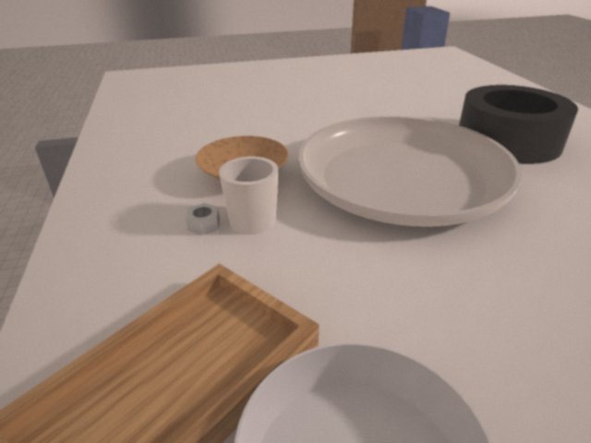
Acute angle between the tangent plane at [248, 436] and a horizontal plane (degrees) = 80°
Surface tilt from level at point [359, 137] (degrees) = 31°
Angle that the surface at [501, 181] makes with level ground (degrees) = 37°
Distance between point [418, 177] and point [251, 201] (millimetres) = 182 millimeters
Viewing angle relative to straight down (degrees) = 55°
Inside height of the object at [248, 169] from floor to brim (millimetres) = 47 millimeters
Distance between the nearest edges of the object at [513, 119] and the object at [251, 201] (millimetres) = 245 millimeters
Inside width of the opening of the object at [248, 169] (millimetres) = 39 millimeters
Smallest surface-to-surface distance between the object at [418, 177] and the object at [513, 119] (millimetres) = 6 millimeters
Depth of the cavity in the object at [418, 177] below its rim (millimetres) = 22 millimeters
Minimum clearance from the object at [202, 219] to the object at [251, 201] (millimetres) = 8 millimeters
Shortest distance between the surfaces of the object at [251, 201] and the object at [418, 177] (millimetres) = 34 millimeters
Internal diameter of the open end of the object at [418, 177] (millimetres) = 198 millimeters
